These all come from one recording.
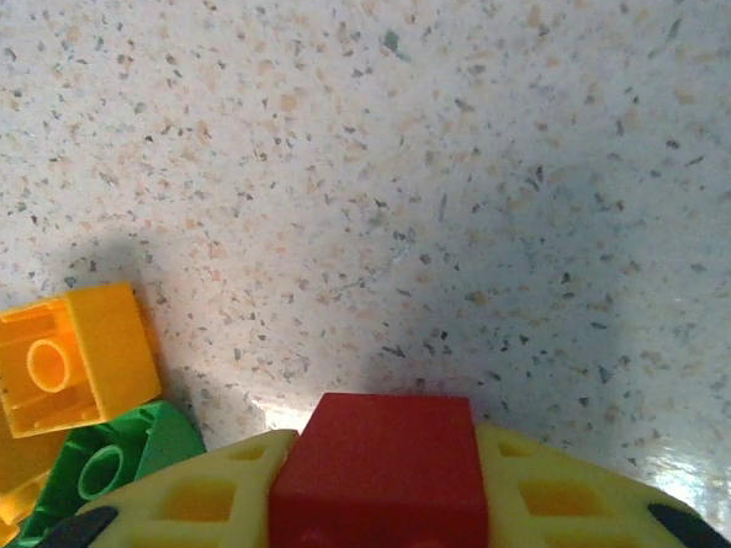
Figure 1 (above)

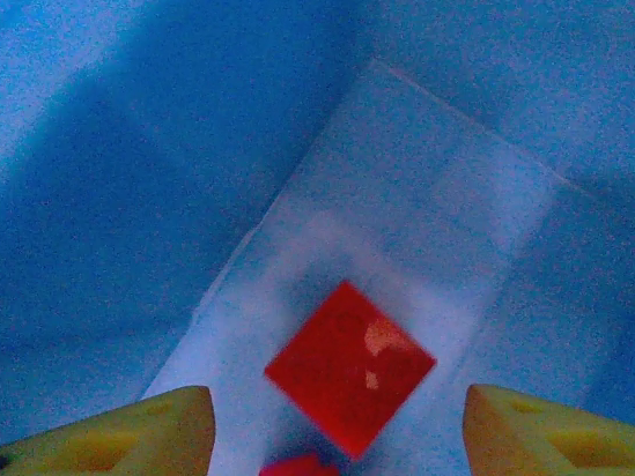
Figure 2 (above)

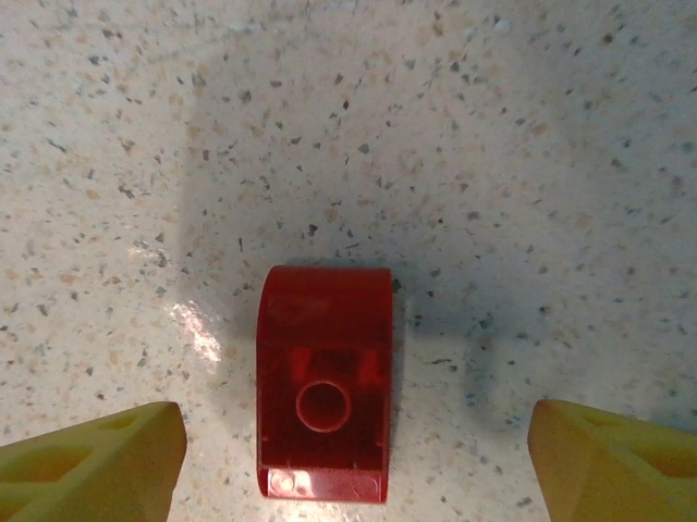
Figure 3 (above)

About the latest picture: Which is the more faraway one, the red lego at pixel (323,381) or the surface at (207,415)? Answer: the surface at (207,415)
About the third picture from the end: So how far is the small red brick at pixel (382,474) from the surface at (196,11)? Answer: approximately 11.2 centimeters
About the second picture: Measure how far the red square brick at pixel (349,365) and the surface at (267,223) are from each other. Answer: approximately 6.1 centimeters
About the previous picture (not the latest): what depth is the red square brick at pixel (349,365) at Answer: approximately 11.2 centimeters
